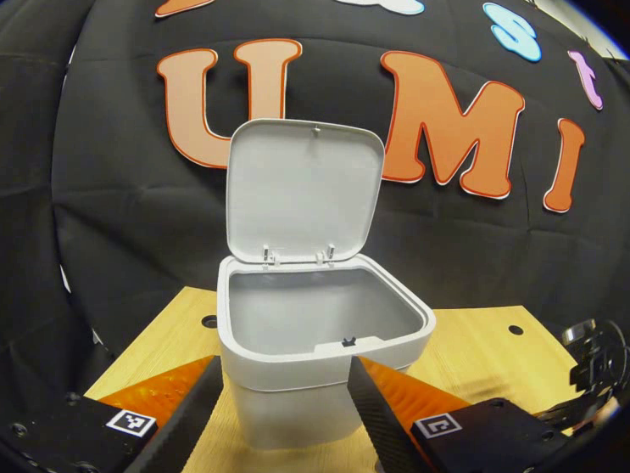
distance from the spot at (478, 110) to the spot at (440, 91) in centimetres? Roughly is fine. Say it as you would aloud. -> ten centimetres
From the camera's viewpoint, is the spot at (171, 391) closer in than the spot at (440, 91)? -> yes
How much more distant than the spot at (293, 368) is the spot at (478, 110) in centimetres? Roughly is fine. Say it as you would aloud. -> twenty-six centimetres
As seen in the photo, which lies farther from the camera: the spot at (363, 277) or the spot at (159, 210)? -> the spot at (159, 210)
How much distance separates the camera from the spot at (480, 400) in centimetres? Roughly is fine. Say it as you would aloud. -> thirty-nine centimetres
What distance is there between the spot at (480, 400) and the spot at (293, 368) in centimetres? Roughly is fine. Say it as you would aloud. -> fifty centimetres
